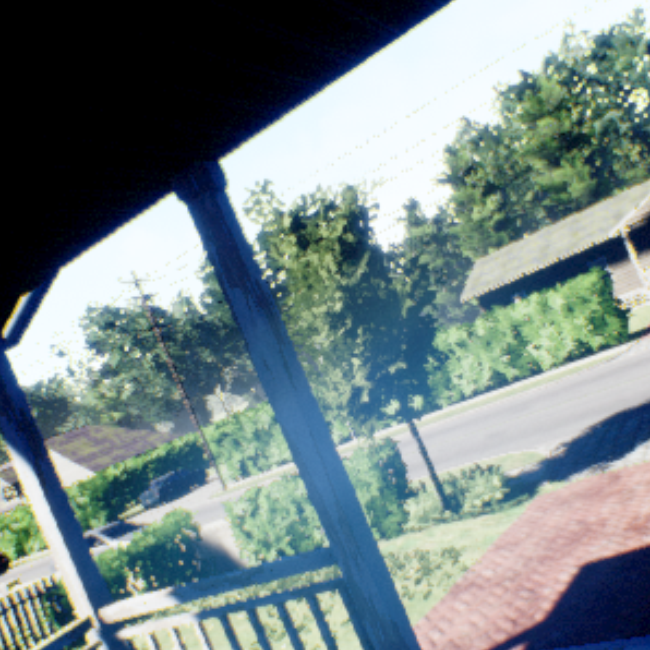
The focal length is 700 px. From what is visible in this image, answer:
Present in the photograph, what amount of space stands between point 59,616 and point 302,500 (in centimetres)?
523

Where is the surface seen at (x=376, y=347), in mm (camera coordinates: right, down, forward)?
(912, 430, 12232)

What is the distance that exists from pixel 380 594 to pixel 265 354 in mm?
1560

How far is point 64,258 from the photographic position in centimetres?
490

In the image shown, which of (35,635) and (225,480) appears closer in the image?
(35,635)

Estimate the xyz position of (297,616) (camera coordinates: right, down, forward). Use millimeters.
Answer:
(-370, 4030, 9434)

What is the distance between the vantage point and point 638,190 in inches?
1666

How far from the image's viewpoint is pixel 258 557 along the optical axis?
49.7 ft

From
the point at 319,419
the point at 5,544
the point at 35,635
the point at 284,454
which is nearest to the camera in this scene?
the point at 319,419

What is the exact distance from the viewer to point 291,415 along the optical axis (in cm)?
410

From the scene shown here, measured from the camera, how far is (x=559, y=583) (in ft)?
24.1

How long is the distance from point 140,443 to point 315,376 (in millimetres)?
53823

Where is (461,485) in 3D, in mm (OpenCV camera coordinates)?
(2603, 3076, 13035)

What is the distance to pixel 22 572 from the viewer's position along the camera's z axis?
126 ft

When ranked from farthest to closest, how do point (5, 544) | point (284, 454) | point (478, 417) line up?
point (5, 544) > point (284, 454) > point (478, 417)

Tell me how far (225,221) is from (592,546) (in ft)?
21.2

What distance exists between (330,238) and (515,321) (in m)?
18.0

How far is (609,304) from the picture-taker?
26508 millimetres

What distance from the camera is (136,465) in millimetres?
56058

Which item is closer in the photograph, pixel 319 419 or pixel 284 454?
pixel 319 419

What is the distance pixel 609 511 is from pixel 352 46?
812 cm

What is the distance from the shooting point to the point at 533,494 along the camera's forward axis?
41.0ft
